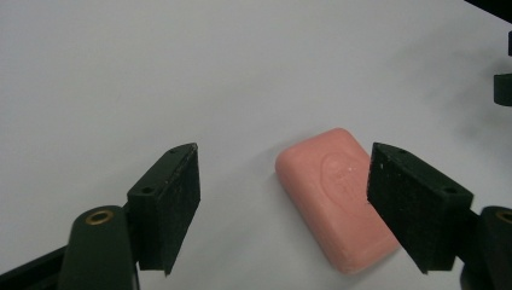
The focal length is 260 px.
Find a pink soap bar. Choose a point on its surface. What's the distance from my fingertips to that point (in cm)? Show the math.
Where the fingertips would meet: pixel (278, 162), depth ≈ 11.4 cm
Pink soap bar: pixel (323, 166), depth ≈ 15.4 cm
Forward = object depth − fingertip depth = 15.4 − 11.4 = 4.0 cm
Right of the fingertips ≈ 3.0 cm
Down from the fingertips ≈ 0.5 cm
Straight-line distance = √(forward² + right² + down²) = √(4.0² + 3.0² + 0.5²) = 5.0 cm
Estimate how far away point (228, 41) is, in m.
0.252
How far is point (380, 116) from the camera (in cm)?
21.5
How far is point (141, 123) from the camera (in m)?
0.194
